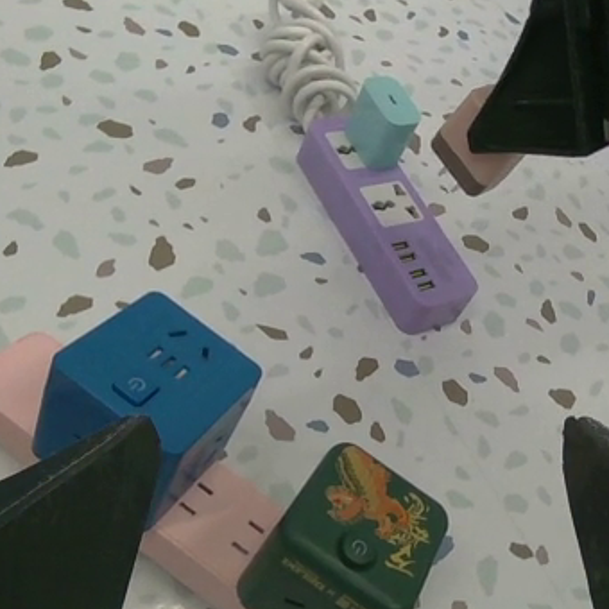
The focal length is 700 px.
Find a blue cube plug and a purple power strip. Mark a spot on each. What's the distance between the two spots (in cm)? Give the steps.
Blue cube plug: at (382, 122), depth ~ 43.2 cm
Purple power strip: at (423, 282), depth ~ 42.0 cm
Offset across the image ~ 10.2 cm
Depth offset = 43.2 - 42.0 = 1.2 cm
Total distance = sqrt(offset across the image**2 + depth offset**2) = sqrt(10.2**2 + 1.2**2) = 10.3 cm
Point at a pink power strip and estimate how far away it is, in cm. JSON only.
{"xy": [188, 543], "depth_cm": 28.4}
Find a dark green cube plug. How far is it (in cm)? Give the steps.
Pixel: (335, 579)
Edge pixels: (285, 515), (413, 606)
Size in pixels = sqrt((413 - 285)**2 + (606 - 515)**2) = 157 px
Real size ~ 5.5 cm
Depth = focal length * real size / size in pixels = 700 * 5.5 / 157 = 24.5 cm
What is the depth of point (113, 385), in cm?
24.7
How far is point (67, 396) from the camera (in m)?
0.25
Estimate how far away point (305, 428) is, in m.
0.37
